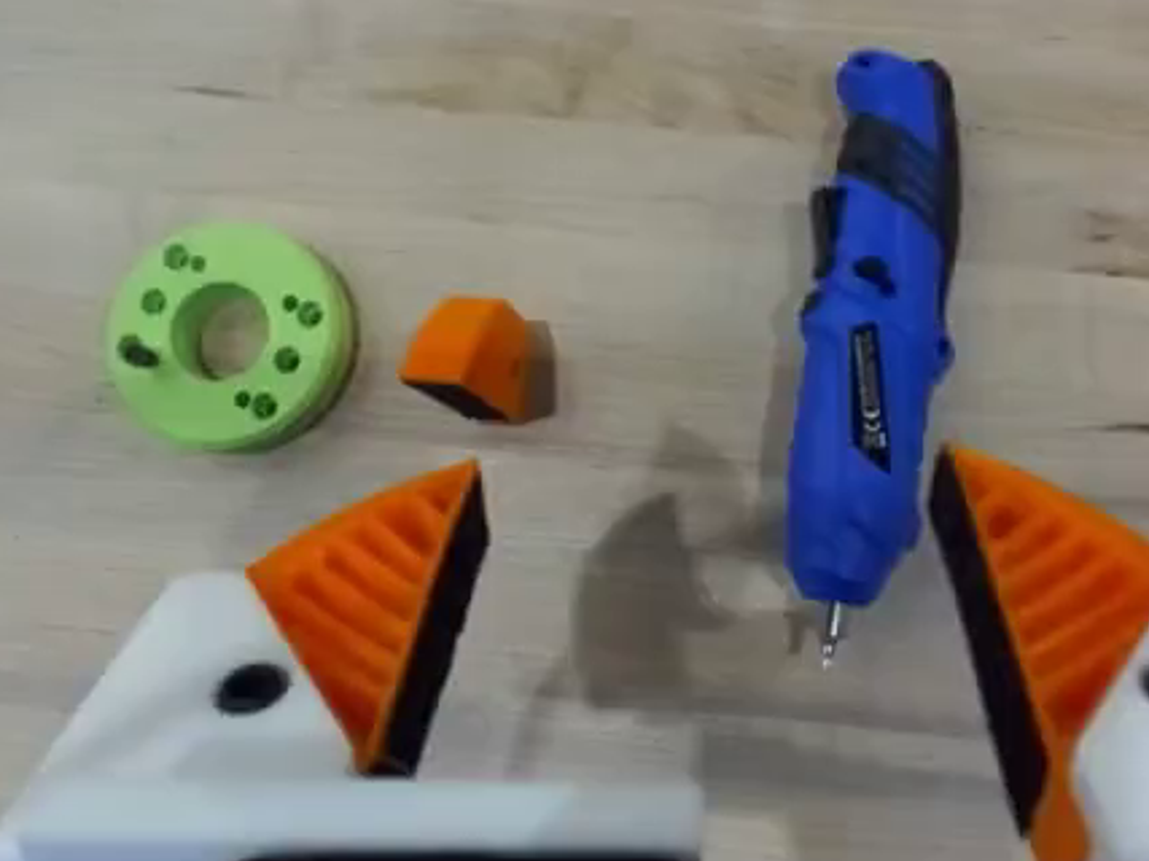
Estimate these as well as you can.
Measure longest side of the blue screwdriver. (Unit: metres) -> 0.201
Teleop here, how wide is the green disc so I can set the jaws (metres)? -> 0.092
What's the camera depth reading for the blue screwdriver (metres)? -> 0.355
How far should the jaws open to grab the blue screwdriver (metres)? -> 0.052
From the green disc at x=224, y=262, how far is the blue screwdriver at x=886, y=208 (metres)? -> 0.250
